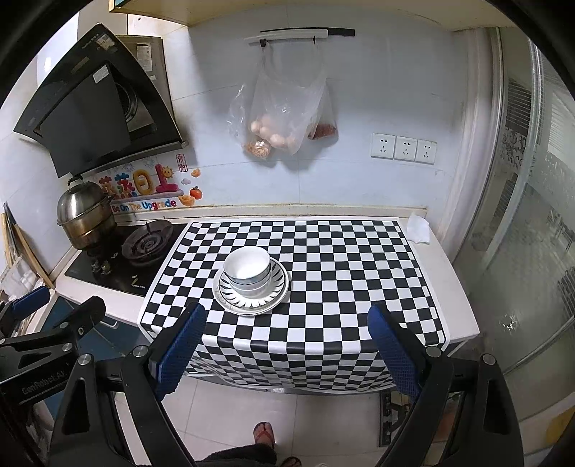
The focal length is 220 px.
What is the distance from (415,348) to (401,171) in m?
0.828

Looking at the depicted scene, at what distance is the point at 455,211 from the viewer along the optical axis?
0.640 m

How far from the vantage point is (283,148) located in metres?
0.665

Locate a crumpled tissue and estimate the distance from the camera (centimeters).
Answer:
[419, 228], 73.1 centimeters

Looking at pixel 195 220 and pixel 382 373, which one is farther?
pixel 195 220

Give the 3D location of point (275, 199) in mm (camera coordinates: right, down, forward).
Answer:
(-39, -173, 887)

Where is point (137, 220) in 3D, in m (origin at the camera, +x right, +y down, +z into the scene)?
(-0.796, -0.117, 1.000)

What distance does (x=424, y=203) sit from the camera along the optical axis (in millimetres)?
805

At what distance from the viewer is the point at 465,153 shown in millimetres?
526

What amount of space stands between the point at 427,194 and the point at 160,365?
987 millimetres

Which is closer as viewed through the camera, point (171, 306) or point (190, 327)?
point (190, 327)

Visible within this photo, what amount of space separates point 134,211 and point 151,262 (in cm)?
47.2

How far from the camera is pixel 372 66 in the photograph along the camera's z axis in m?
0.502

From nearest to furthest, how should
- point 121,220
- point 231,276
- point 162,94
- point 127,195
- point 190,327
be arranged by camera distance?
point 190,327
point 231,276
point 162,94
point 127,195
point 121,220

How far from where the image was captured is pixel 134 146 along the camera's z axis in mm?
668

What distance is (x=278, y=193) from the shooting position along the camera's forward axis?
866 millimetres

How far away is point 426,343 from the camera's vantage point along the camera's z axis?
0.432 m

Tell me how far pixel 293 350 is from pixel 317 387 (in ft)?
1.039
